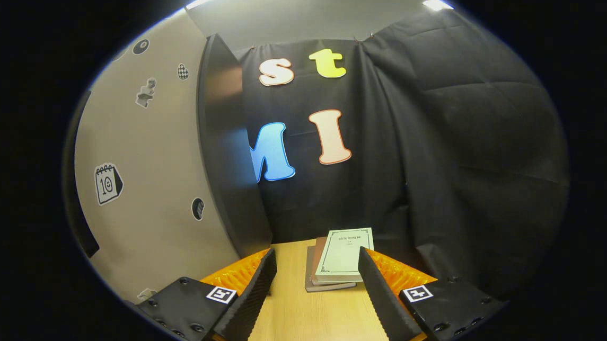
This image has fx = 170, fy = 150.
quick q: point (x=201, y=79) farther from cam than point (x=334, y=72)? No
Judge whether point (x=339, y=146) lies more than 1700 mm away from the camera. No
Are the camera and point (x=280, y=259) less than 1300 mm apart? Yes
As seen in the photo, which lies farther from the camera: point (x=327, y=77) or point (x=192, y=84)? point (x=327, y=77)
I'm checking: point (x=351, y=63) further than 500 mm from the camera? Yes
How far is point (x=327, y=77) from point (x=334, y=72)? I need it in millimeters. 60
